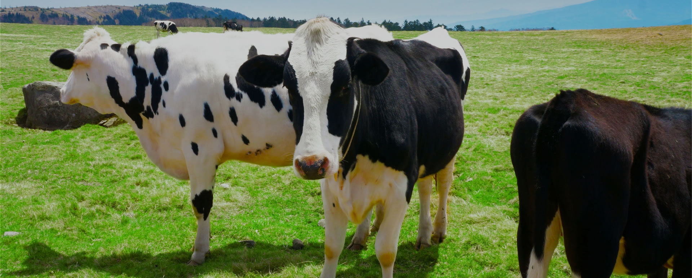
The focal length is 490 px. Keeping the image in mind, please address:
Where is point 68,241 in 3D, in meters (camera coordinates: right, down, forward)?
(-3.57, 1.32, 6.31)

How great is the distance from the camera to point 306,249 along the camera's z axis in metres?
6.06

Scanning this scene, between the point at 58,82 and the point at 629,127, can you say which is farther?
the point at 58,82

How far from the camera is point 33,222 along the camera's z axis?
6801 mm

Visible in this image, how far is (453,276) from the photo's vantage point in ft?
17.4

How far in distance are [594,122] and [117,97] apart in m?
5.32

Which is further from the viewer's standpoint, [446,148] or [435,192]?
[435,192]

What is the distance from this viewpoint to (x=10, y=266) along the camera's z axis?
5570 mm

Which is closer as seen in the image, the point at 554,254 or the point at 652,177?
the point at 652,177

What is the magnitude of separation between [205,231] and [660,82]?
17.3 m

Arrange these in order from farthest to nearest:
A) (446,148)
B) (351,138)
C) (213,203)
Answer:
(213,203), (446,148), (351,138)

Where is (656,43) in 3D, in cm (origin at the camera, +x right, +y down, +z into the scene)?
(1947, -596, 3077)

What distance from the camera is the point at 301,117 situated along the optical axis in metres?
3.45

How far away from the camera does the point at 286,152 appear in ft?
18.2

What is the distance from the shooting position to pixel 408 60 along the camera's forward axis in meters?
4.78

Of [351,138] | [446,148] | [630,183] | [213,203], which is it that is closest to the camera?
[630,183]

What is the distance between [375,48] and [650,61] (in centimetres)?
2436

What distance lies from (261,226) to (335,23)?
12.2ft

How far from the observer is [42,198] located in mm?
7723

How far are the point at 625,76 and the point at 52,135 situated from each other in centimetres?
1935

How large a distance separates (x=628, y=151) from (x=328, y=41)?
2.09 meters

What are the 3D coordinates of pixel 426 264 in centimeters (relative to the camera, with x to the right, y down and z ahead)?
(92, 142, 558)

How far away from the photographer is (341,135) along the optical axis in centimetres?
346
